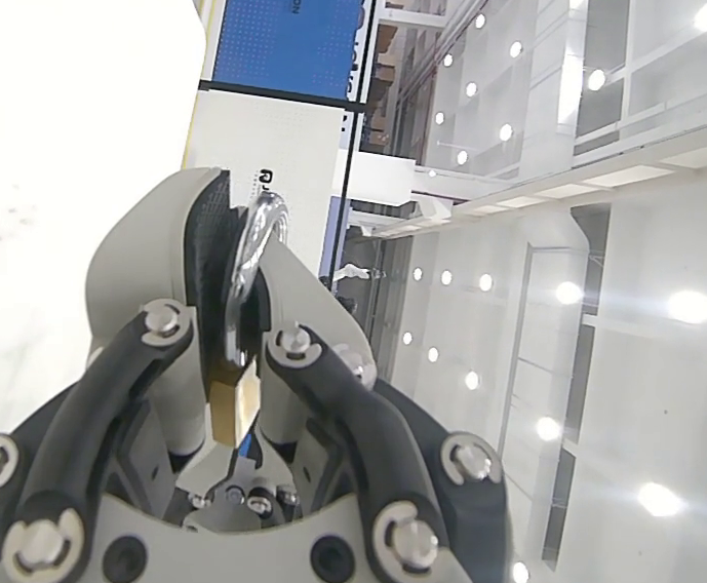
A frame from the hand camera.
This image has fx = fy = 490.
So how far away from us is pixel (621, 491) in this picture?
5.85 m
So how far is pixel (475, 273) from pixel (527, 54)?
2.81 m
Along the viewing direction, how far away is pixel (531, 306)?
6.43 m
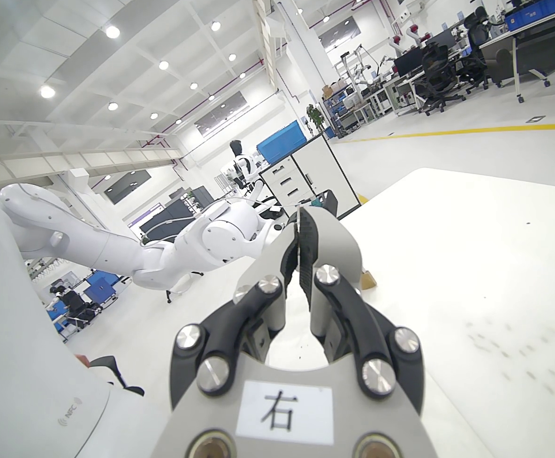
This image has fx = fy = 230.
So how far away from us is the key at pixel (295, 230) in this picture?
0.12 m
So how far is the key at pixel (295, 230) from pixel (239, 135)?
6.78 m
Along the viewing direction, how far away is pixel (236, 134)?
6.28 m
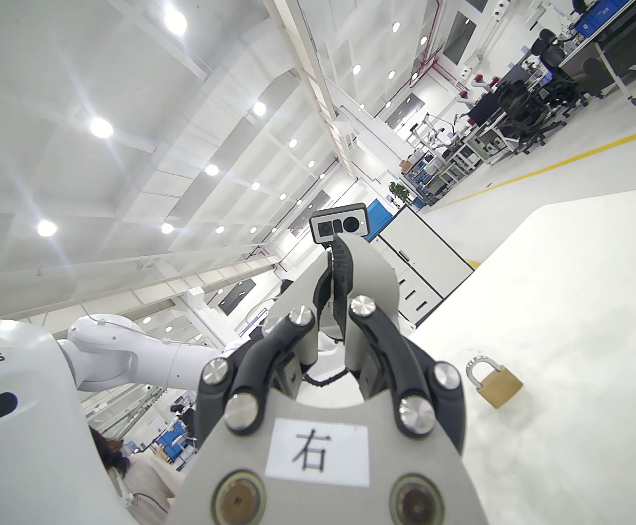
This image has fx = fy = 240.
So how far away from us is the white table at pixel (571, 298) in this picture?
0.29 m
So how far is the brass padlock at pixel (495, 382) from the white table at pixel (571, 298)?
0.15 m
Along the viewing direction, how far away is the brass padlock at pixel (495, 382)?
0.27 m
